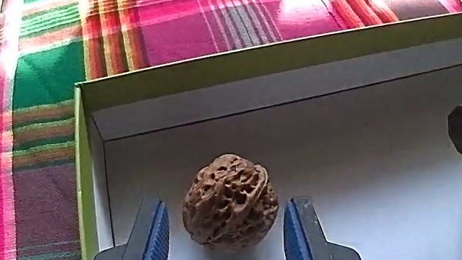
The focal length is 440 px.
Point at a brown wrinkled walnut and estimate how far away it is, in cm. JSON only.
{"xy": [231, 201], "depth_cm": 12.9}
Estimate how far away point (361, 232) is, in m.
0.146
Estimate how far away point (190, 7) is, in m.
0.226
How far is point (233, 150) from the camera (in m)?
0.170
